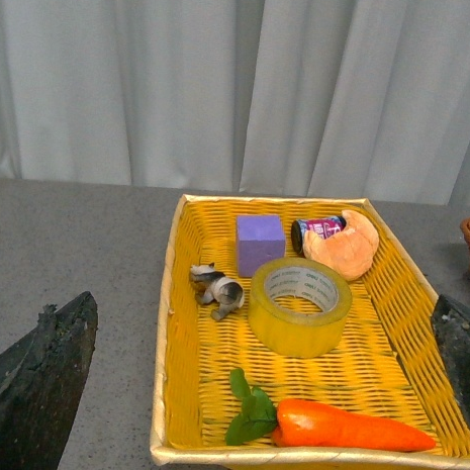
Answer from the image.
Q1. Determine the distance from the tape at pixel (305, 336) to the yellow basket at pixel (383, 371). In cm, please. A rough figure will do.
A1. Straight line: 9cm.

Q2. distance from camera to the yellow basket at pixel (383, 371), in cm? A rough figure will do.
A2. About 41cm.

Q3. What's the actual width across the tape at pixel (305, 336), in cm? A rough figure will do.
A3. 10cm wide.

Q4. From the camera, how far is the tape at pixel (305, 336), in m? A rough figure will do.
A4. The camera is 0.40m from the tape at pixel (305, 336).

